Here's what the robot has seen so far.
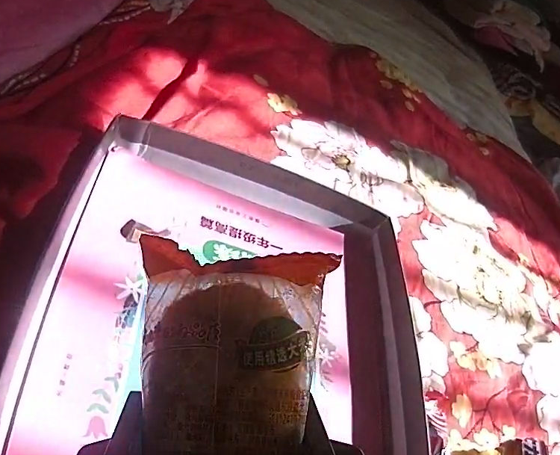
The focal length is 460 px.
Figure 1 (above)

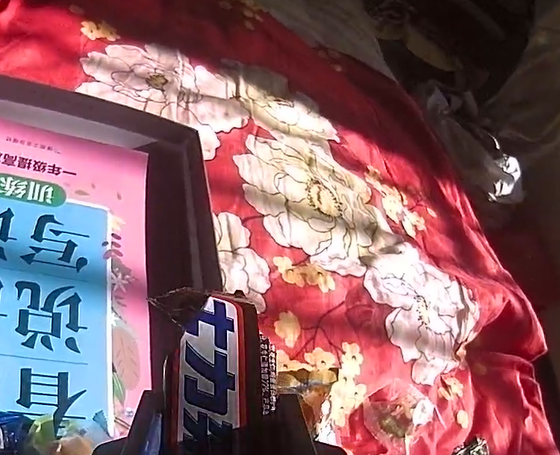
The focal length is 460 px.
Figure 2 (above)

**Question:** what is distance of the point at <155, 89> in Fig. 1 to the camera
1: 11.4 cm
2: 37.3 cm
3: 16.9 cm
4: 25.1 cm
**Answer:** 2

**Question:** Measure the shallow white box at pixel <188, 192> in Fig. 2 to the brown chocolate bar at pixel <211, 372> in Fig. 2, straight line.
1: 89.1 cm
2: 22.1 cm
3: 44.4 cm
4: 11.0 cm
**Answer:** 2

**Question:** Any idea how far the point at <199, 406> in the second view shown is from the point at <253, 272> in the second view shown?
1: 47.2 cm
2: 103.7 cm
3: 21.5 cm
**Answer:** 3

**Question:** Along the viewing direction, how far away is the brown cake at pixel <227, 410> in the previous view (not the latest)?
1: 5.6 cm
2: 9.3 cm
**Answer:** 2

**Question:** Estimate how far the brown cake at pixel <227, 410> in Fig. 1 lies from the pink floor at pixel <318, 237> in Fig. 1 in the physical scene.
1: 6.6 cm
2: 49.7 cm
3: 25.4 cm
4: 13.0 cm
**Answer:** 3

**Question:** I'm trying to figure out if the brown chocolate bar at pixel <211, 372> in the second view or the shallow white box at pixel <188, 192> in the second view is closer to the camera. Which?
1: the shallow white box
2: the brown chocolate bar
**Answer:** 2

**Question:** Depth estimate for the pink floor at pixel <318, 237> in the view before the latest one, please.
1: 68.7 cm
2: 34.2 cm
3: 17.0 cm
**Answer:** 2

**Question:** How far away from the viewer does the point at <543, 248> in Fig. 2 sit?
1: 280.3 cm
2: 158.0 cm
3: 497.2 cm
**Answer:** 2

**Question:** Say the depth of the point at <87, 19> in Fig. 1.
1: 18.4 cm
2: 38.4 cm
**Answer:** 2

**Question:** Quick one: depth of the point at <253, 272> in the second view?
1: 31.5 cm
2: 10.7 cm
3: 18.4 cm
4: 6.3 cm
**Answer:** 1

